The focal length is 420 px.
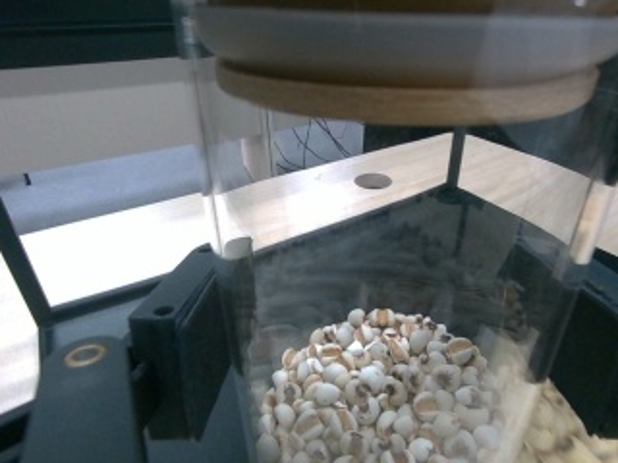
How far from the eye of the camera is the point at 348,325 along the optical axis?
0.209ft

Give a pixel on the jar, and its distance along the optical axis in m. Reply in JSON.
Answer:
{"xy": [391, 290], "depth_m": 0.060}

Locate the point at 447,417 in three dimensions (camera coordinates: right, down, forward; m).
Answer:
(0.023, 0.031, 0.069)

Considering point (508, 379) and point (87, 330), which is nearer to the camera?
point (508, 379)

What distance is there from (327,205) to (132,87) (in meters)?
1.849

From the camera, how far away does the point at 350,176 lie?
0.053 metres

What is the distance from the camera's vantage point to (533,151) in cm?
5.0

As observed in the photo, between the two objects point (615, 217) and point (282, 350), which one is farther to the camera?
point (615, 217)

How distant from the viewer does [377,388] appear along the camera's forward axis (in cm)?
6.7

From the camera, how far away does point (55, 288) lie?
14.15 inches

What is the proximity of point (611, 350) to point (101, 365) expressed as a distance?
0.082 metres

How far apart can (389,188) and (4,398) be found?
299 mm

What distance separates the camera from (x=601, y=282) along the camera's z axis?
7.4cm

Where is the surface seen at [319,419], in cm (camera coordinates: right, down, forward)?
(0.2, 3.3, 7.3)

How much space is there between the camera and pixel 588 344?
2.83 inches

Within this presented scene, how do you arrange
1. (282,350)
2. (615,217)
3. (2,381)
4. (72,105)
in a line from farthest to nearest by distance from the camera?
(72,105) > (615,217) > (2,381) > (282,350)

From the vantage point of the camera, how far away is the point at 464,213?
54mm
